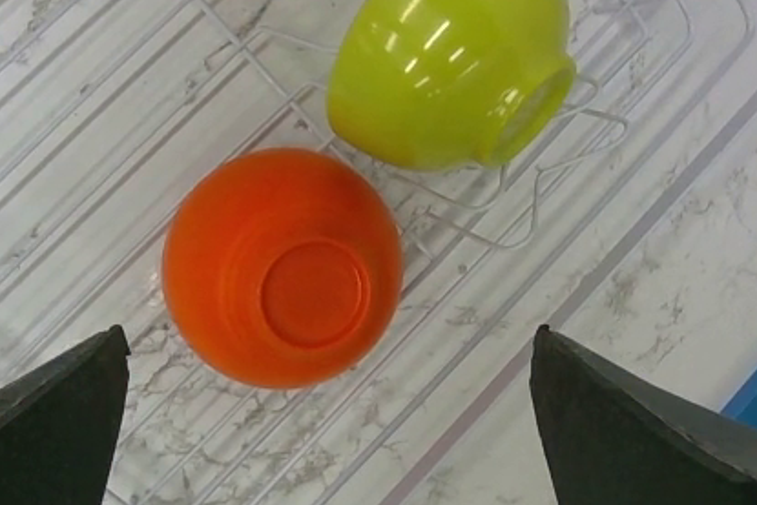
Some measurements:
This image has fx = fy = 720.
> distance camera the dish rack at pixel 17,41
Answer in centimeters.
31.0
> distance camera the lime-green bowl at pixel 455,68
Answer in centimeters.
25.2
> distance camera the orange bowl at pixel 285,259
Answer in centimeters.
27.9
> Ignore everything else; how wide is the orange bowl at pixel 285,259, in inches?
4.1
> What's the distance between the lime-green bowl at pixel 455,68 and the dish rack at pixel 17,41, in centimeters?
19.3
